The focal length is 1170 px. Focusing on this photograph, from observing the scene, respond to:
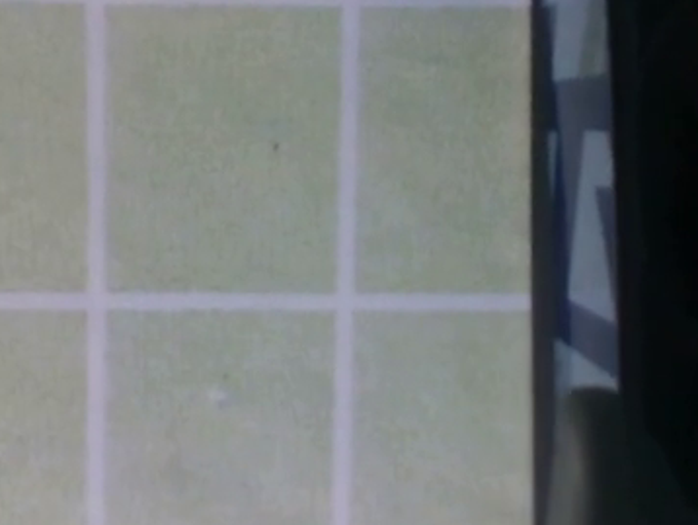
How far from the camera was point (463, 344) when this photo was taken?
0.623 feet

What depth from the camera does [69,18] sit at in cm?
18.0

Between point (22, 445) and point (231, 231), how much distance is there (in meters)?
0.048

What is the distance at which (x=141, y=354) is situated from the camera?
7.33 inches

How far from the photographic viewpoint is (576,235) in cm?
17.1

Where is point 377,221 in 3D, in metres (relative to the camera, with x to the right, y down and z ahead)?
(0.005, -0.007, 0.187)

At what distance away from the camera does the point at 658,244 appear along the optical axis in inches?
6.17

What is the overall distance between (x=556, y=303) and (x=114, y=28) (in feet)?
0.266

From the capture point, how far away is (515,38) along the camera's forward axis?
7.30 inches

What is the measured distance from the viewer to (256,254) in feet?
0.610

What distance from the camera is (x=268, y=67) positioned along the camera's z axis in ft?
0.600

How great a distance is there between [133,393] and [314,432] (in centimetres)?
3.0

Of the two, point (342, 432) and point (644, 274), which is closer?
point (644, 274)

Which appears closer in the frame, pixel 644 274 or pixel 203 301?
pixel 644 274

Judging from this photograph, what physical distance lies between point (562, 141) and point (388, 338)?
0.042 m

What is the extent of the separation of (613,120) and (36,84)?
0.288ft

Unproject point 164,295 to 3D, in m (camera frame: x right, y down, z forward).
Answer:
(-0.029, 0.005, 0.186)

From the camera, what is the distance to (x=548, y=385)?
19.1cm

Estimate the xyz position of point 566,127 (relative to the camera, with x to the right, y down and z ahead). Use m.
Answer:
(0.032, -0.020, 0.173)

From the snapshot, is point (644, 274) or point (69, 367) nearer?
point (644, 274)
